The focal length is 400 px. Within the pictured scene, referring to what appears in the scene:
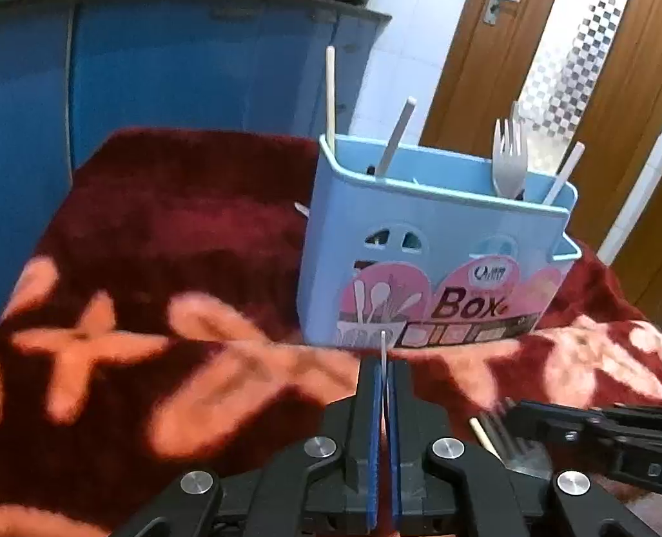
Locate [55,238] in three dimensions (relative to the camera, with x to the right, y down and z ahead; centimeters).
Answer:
(-21.7, -2.2, 25.6)

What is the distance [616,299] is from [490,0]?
4.226 ft

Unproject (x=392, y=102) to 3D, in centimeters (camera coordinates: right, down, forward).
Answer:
(22.9, -66.2, 147.3)

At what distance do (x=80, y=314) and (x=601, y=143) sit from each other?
159.4 centimetres

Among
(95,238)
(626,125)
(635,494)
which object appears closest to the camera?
(635,494)

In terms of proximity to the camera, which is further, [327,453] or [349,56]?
[349,56]

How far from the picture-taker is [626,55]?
98.0cm

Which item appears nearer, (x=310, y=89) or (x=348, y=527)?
(x=348, y=527)

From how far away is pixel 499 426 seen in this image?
19.8cm

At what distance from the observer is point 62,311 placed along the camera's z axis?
21.8 centimetres

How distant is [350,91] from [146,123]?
0.982 m

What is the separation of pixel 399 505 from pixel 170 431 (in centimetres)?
14.3

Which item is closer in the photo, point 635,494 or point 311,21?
point 635,494

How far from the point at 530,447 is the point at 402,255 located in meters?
0.130

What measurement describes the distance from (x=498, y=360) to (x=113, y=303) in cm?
26.3

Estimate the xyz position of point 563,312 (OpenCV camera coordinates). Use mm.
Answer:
(224, 44, 338)

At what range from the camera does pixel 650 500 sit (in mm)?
158

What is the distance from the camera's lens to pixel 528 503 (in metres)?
0.060

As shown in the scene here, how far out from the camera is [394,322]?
23.6 cm

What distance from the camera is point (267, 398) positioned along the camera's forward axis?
0.198 meters

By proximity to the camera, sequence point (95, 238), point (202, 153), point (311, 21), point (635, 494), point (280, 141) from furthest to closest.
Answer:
1. point (311, 21)
2. point (280, 141)
3. point (202, 153)
4. point (95, 238)
5. point (635, 494)

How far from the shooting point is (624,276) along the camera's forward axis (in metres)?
1.143

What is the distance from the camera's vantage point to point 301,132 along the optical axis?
1194mm
